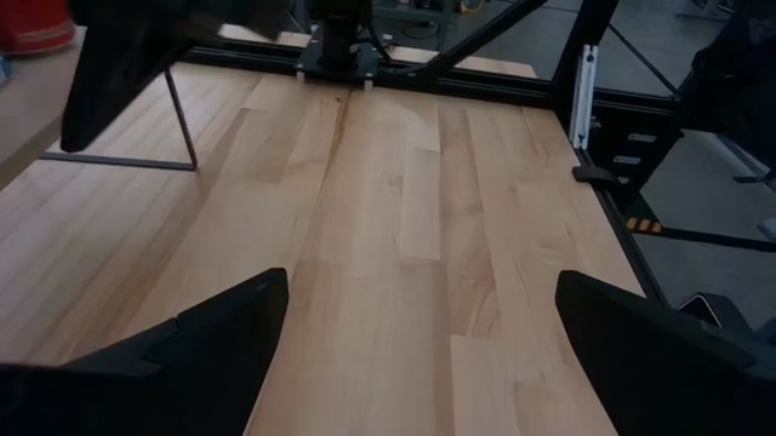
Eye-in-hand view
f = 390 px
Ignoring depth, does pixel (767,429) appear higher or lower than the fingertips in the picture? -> In the picture, pixel (767,429) appears lower than the fingertips.
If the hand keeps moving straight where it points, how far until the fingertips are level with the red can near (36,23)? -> Around 20.5 centimeters forward.
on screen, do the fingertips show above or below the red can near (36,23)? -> In the picture, the fingertips are below the red can near (36,23).
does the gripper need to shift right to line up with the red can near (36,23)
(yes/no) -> No
